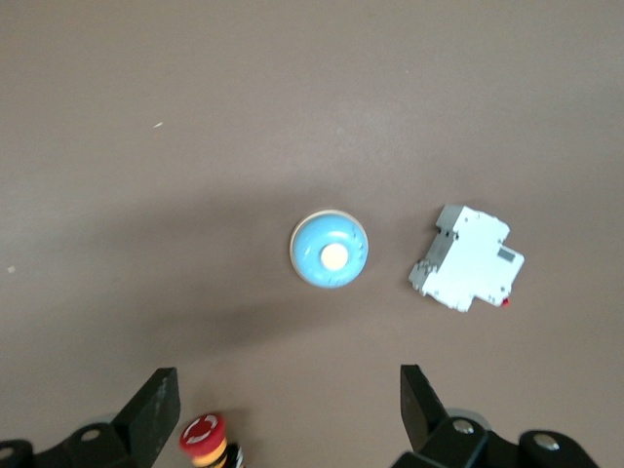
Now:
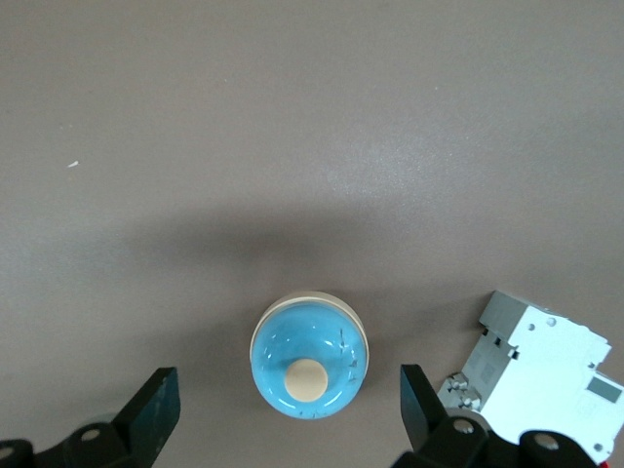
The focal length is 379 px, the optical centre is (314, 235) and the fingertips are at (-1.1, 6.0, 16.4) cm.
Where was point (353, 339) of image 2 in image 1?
[359, 233]
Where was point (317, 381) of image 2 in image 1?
[341, 256]
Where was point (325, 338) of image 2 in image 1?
[342, 232]
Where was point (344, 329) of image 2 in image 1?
[353, 227]
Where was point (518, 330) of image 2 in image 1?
[458, 222]
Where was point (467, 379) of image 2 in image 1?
[429, 259]
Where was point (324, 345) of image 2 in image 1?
[343, 235]
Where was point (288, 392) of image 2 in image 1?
[322, 266]
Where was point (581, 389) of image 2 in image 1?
[494, 255]
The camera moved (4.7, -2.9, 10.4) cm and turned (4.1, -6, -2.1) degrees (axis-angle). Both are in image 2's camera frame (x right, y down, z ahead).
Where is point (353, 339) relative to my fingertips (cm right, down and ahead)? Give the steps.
Same point in image 1: (359, 233)
Lens distortion: small
Without the rotation = (359, 233) rotated by (-4.1, 6, 2.1) degrees = (400, 263)
Shift in y = 263 - 339 = -76 px
Pixels from centre = 263 - 235 = 28 px
Depth = (focal length * move down - pixels from centre * move ahead) / shift = (379 * (-2.9) - 28 * 10.4) / (-76) = (-1099.1 - 291.2) / (-76) = -1390.3 / (-76) = 18.3 cm
Right of the camera = (x - centre x) * depth / focal length = (353 - 314) * 18.3 / 379 = 1.9 cm
Down from the camera = (y - centre y) * depth / focal length = (339 - 235) * 18.3 / 379 = 5.0 cm
Offset = (right, down, depth) - fingertips = (1.9, 5.0, 18.3) - (-1.1, 6.0, 16.4) = (3.0, -1.0, 1.9) cm
Between the fingers? no
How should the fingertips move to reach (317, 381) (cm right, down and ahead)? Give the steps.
Same point in image 1: (341, 256)
Lens distortion: small
Without the rotation = (341, 256) rotated by (-4.1, 6, 2.1) degrees = (380, 286)
Shift in y = 286 - 381 = -95 px
Pixels from centre = 286 - 235 = 51 px
Depth = (focal length * move down - pixels from centre * move ahead) / shift = (379 * (-2.9) - 51 * 10.4) / (-95) = (-1099.1 - 530.4) / (-95) = -1629.5 / (-95) = 17.2 cm
Right of the camera = (x - centre x) * depth / focal length = (317 - 314) * 17.2 / 379 = 0.1 cm
Down from the camera = (y - centre y) * depth / focal length = (381 - 235) * 17.2 / 379 = 6.6 cm
Offset = (right, down, depth) - fingertips = (0.1, 6.6, 17.2) - (-1.1, 6.0, 16.4) = (1.2, 0.6, 0.8) cm
Between the fingers? maybe
